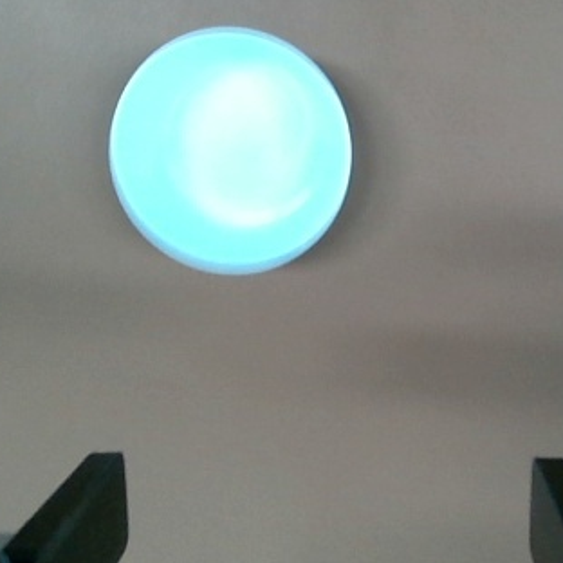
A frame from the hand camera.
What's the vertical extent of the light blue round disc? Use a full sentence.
In this pose, the height of the light blue round disc is 3.6 centimeters.
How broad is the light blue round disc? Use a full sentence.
The real width of the light blue round disc is roughly 12.1 centimeters.
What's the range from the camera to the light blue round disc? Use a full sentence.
The depth of the light blue round disc is 38.4 centimeters.
